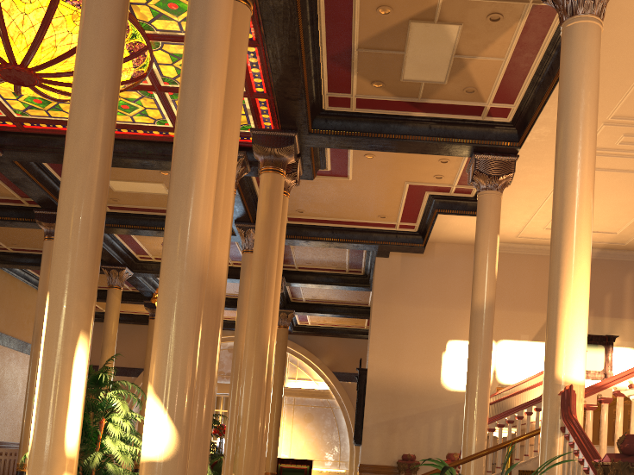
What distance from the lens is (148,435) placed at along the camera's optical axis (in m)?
5.35

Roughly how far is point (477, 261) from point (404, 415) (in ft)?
19.4

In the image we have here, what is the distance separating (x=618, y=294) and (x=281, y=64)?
10231mm

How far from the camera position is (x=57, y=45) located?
29.8ft

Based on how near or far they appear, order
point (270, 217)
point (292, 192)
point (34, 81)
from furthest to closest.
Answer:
point (292, 192) → point (270, 217) → point (34, 81)

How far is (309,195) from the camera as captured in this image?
14.3 metres

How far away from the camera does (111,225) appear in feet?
53.2

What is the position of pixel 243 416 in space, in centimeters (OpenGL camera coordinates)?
(-98, -242, -1003)

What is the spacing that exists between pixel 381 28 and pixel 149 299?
15.8 m

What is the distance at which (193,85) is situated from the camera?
6.10 meters

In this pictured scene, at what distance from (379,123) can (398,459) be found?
7498 millimetres

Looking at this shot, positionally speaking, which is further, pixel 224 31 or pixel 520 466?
pixel 520 466

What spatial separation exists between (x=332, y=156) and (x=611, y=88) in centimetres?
436

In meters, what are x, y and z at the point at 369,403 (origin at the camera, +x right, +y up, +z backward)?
(1.17, -3.55, -15.83)

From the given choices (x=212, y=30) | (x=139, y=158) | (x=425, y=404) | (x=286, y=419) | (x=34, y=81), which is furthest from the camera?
(x=286, y=419)

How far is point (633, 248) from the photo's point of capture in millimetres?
16152

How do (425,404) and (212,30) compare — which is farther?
(425,404)

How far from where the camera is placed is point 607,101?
1037cm

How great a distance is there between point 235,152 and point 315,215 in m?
8.50

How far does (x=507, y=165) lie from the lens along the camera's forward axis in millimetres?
11141

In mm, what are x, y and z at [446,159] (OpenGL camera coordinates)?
(2033, 1197, -12284)

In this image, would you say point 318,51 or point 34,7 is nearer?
point 34,7

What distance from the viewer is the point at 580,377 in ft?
20.2
